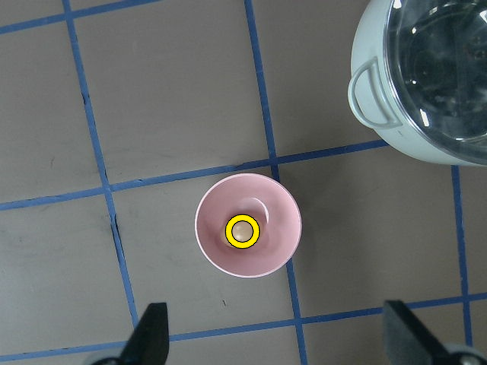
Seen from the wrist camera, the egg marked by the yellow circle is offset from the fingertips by 1.7 cm left.
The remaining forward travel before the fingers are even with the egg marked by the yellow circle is 30.0 cm.
